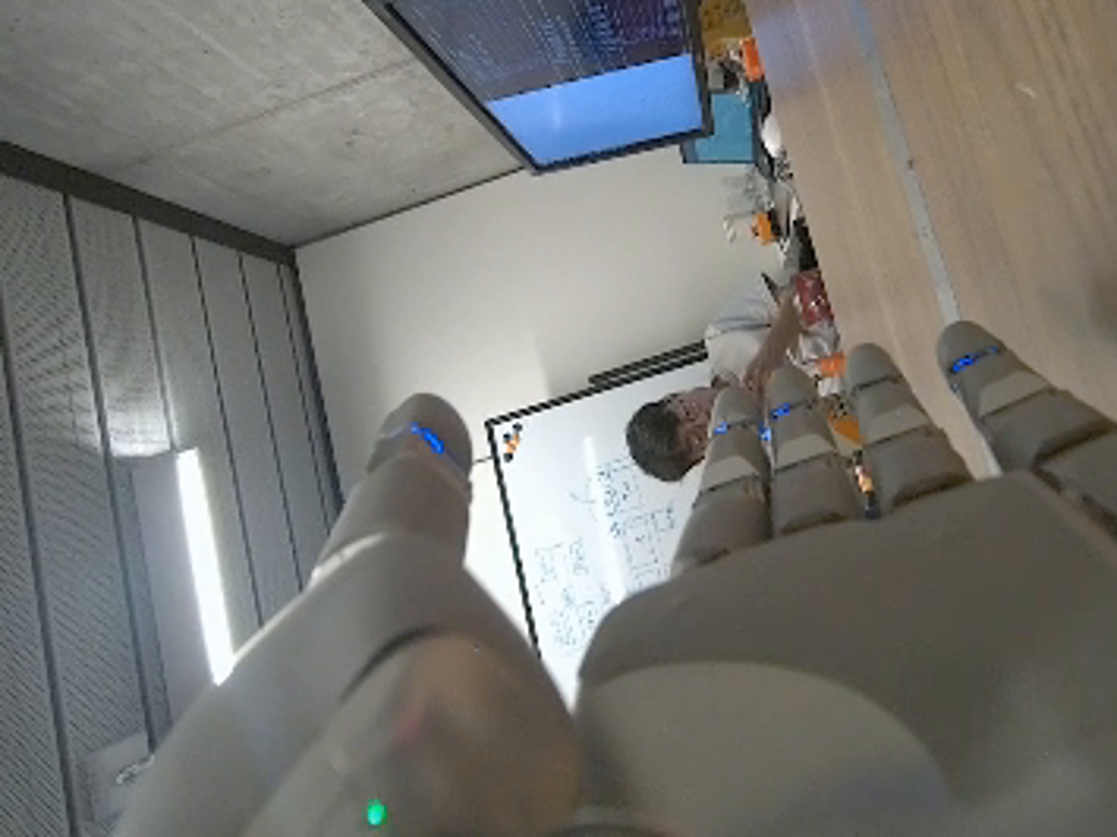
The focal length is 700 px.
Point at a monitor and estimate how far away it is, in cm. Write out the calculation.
Position in the image: (545, 20)
Edges: (446, 82), (694, 11)
Size in the image = √((694 − 446)² + (82 − 11)²) = 258 px
True size ≈ 36.0 cm
Distance from the camera = focal length × true size / size in the image = 700 × 36.0 / 258 = 97.7 cm
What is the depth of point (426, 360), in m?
2.412
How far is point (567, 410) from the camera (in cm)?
213.5
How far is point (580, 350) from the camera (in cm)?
231.5
